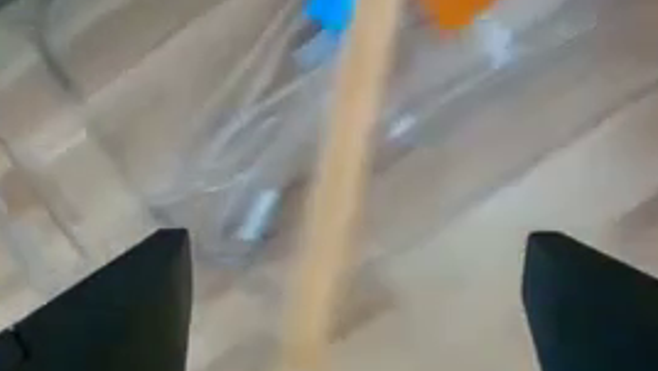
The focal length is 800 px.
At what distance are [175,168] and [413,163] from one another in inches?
4.10

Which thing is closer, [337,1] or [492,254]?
[337,1]

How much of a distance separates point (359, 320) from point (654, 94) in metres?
0.16

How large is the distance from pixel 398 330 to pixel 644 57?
16.1 centimetres

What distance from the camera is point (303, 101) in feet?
1.12

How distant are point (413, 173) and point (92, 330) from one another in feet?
0.93

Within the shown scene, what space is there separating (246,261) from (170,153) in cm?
5.9

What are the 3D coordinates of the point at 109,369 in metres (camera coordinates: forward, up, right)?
(0.072, -0.017, -0.020)

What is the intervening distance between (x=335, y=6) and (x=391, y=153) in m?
0.07

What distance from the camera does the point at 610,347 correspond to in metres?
0.09

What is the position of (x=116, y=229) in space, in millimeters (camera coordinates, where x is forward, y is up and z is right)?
(352, -19, -95)

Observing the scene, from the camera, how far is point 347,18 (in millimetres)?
318

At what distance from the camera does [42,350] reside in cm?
7.1

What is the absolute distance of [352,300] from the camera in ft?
1.19

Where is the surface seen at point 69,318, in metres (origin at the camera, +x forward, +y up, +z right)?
(0.077, -0.013, -0.025)

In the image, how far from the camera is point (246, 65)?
0.34m

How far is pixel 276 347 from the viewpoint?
0.37m

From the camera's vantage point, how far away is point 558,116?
0.35 meters

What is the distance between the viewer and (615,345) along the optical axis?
3.37 inches
